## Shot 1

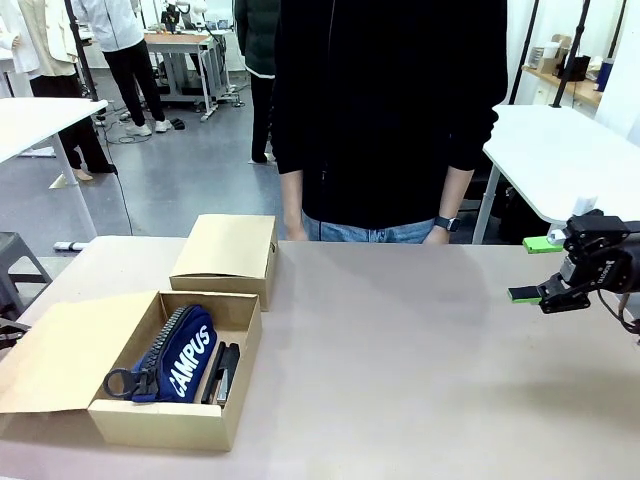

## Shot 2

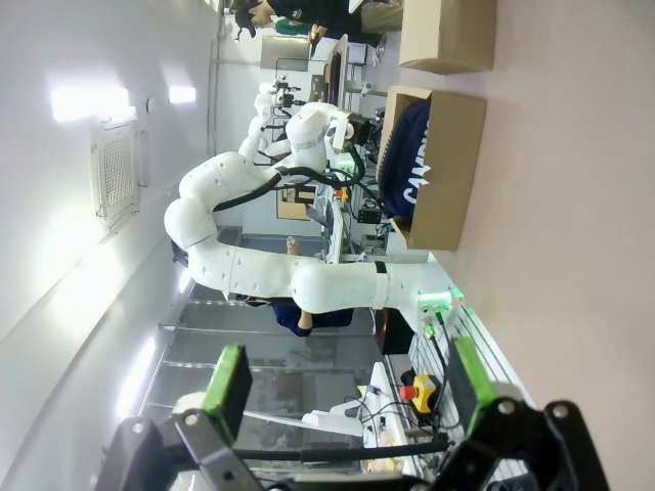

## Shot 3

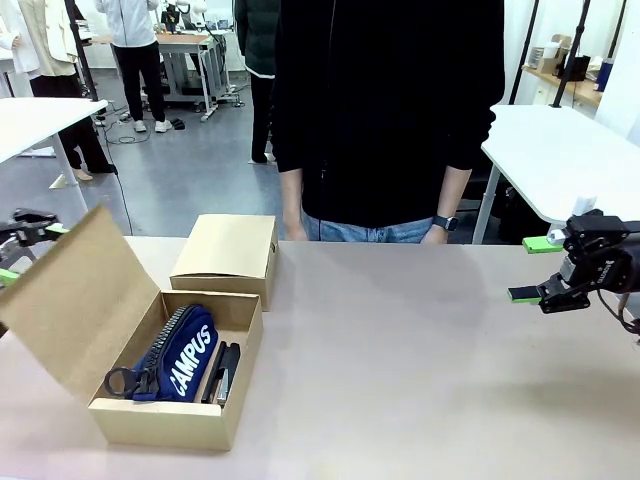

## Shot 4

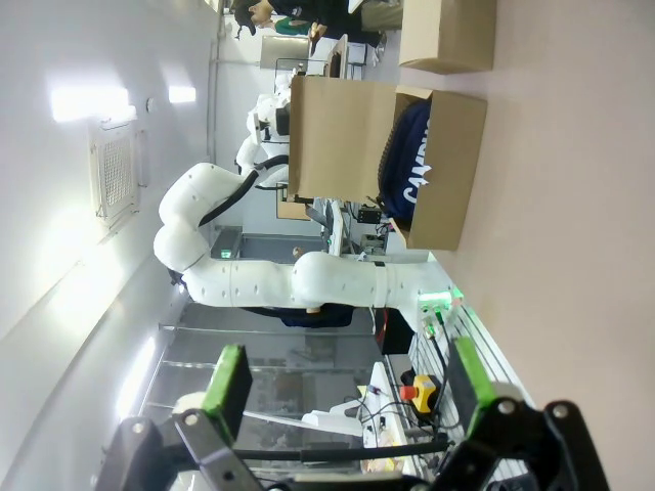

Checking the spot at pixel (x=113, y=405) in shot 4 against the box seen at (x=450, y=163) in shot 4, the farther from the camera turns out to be the spot at pixel (x=113, y=405) in shot 4.
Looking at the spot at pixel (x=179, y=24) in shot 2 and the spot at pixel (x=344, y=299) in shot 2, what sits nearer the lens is the spot at pixel (x=344, y=299) in shot 2.
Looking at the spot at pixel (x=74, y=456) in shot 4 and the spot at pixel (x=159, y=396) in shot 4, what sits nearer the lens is the spot at pixel (x=74, y=456) in shot 4.
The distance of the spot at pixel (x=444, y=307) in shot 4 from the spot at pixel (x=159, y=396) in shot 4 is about eleven feet.
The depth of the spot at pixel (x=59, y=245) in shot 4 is six feet.
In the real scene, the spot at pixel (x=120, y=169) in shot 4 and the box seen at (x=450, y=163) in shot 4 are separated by nine feet, point to point.
